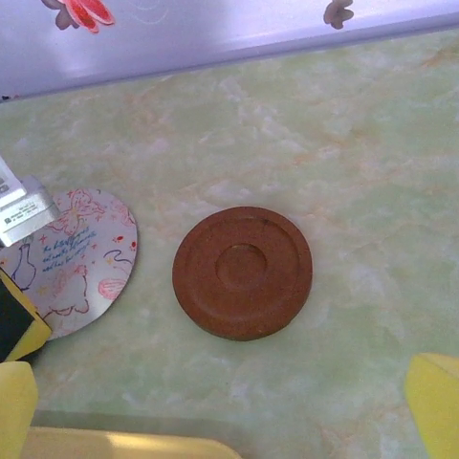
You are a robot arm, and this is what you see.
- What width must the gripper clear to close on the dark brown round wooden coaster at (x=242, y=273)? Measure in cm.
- ~10.8 cm
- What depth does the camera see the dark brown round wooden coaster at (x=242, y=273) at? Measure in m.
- ~0.287 m
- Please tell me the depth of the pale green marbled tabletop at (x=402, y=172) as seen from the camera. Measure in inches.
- ~12.2 in
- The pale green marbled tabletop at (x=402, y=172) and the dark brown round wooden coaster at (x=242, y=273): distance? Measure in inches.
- ~6.3 in
